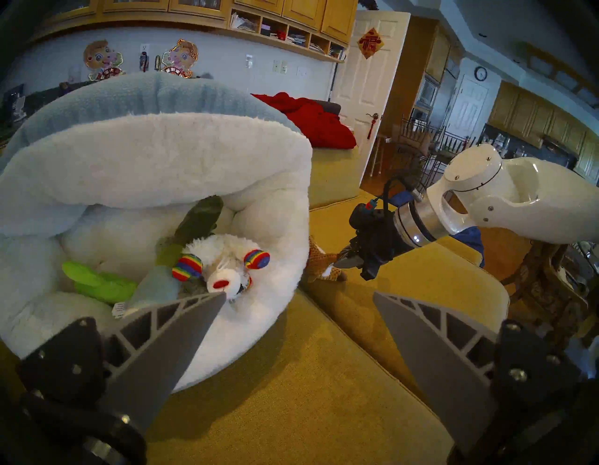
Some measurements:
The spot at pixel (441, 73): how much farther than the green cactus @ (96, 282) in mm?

2884 millimeters

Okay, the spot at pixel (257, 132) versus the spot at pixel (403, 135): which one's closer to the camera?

The spot at pixel (257, 132)

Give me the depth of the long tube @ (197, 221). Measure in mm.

317 millimeters

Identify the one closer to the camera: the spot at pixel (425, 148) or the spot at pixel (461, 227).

The spot at pixel (461, 227)

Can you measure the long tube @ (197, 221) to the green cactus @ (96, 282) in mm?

152 millimeters

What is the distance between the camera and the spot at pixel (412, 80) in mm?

2942 millimeters

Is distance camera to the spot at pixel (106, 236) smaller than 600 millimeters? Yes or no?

Yes

